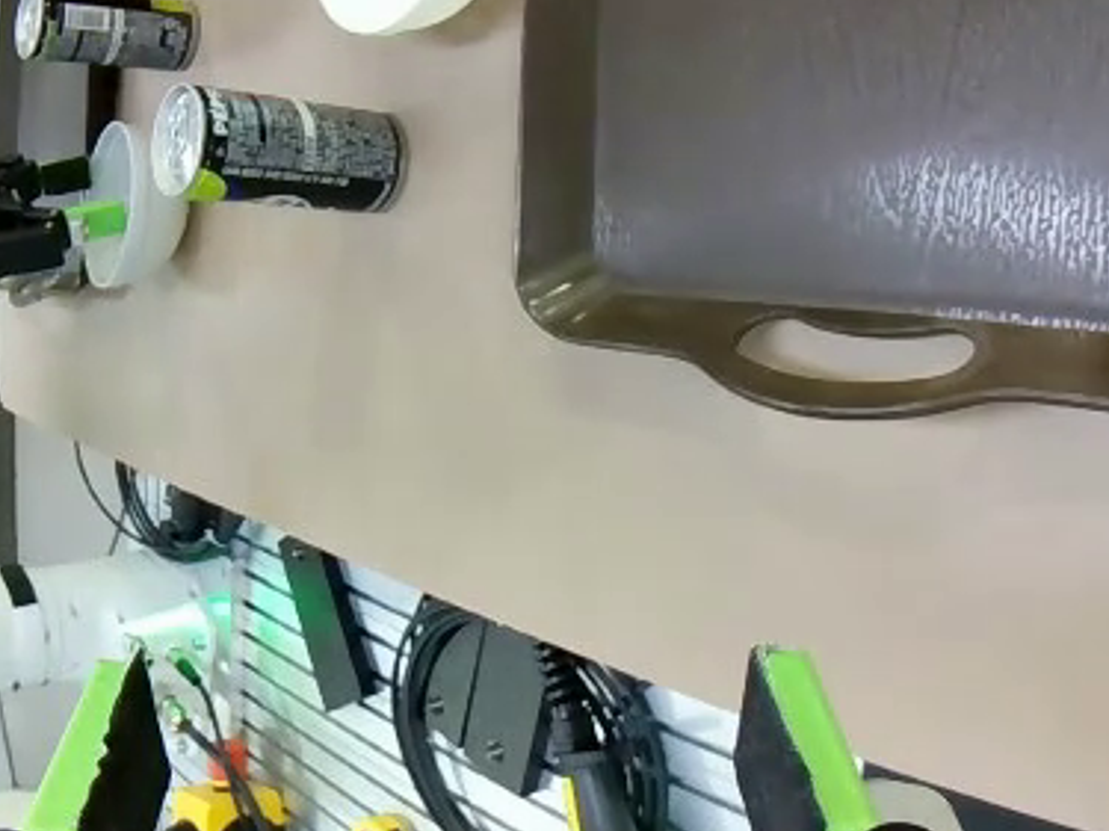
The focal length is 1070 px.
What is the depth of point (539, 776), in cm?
66.4
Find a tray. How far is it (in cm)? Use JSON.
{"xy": [909, 1], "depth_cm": 30.6}
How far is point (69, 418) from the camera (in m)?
0.90
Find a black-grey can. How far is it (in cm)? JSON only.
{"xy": [226, 146], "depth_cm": 45.4}
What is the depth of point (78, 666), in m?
0.94
